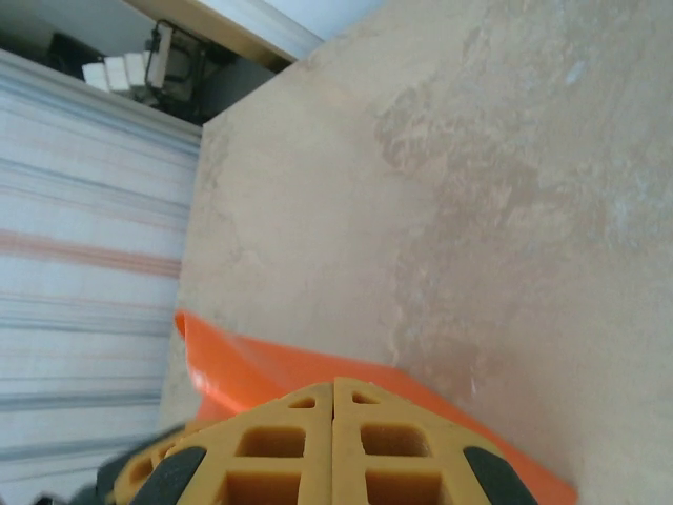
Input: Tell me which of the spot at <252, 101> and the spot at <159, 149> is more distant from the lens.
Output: the spot at <159, 149>
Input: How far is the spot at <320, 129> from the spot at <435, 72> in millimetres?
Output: 158 millimeters
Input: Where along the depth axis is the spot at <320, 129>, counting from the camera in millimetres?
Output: 475 millimeters
